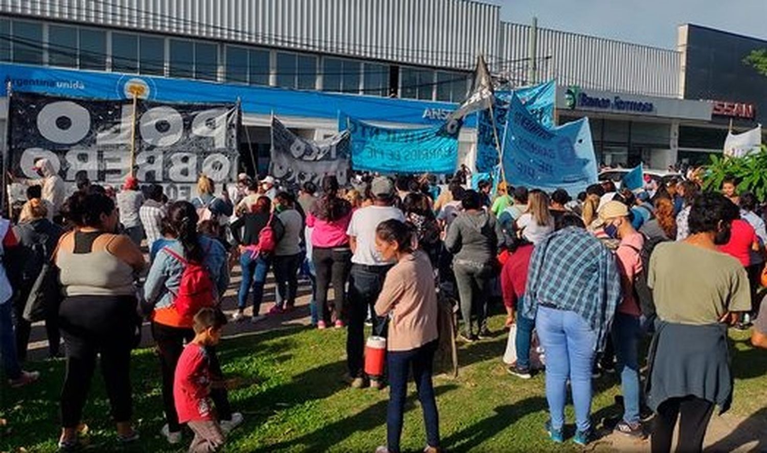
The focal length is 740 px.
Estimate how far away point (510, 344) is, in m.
7.160
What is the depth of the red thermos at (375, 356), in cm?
627.7
